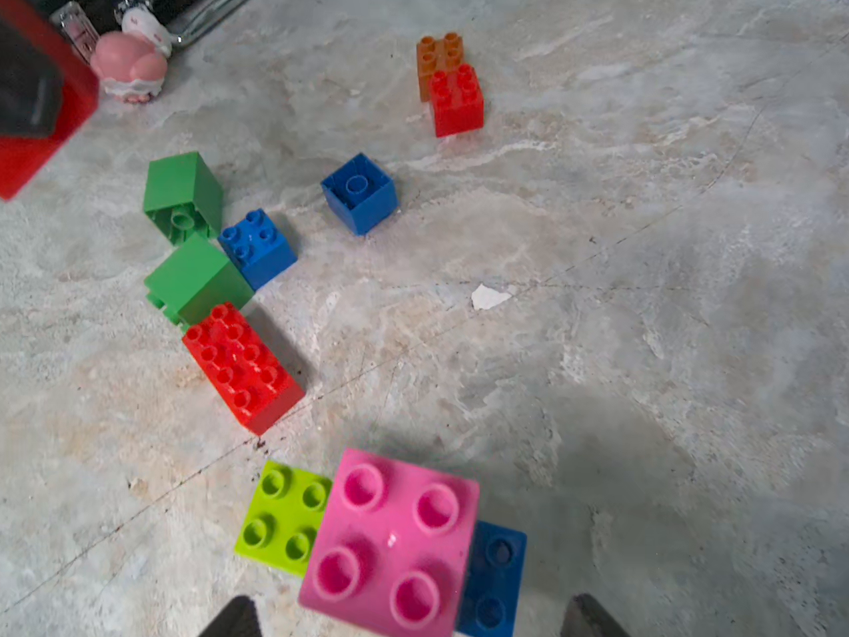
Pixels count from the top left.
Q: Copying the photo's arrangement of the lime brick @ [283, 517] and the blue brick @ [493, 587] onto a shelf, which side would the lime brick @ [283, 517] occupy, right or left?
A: left
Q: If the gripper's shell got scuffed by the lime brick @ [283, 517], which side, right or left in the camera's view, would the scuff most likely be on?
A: left
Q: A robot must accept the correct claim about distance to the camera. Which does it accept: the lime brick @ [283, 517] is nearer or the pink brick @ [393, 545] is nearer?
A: the pink brick is nearer
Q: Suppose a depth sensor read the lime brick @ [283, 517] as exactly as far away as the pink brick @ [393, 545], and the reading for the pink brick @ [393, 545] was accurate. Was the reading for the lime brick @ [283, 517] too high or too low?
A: too low
